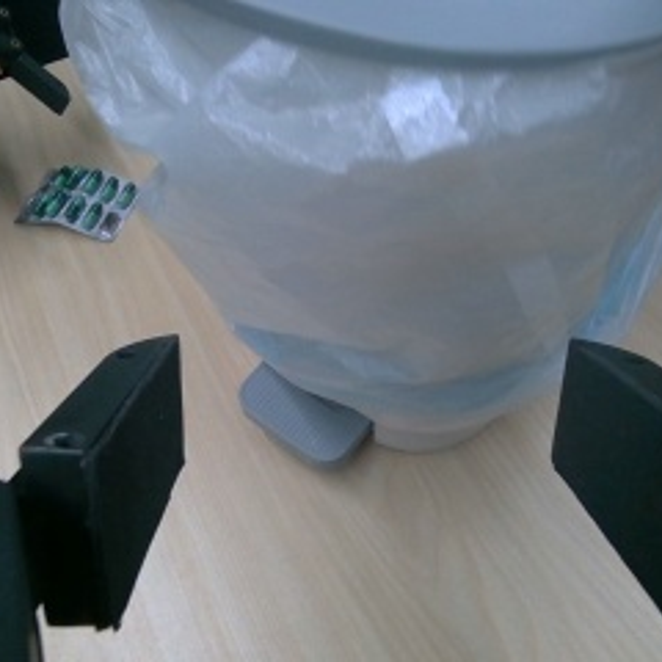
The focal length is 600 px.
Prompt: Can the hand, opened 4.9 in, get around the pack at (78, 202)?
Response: Yes.

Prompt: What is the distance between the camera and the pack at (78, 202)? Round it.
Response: About 0.42 m from the camera.

